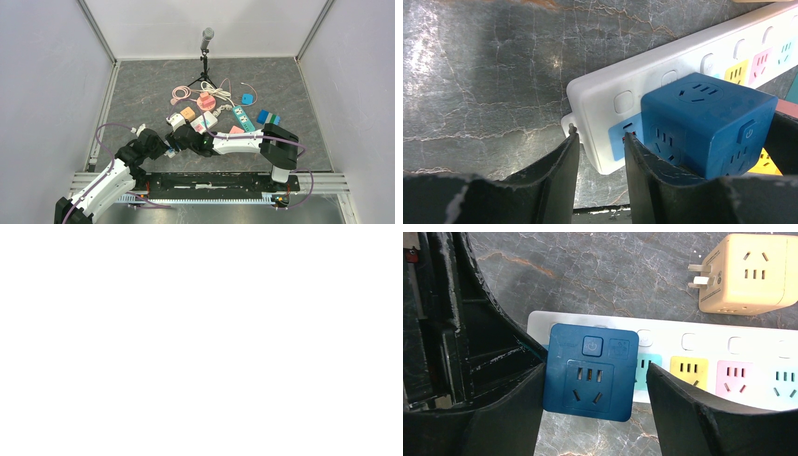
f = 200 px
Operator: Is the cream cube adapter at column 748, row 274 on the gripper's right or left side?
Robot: Easy: right.
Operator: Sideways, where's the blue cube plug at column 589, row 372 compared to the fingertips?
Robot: 5 mm to the left, more or less.
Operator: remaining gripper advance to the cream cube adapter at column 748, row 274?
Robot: Roughly 61 mm ahead of the tips.
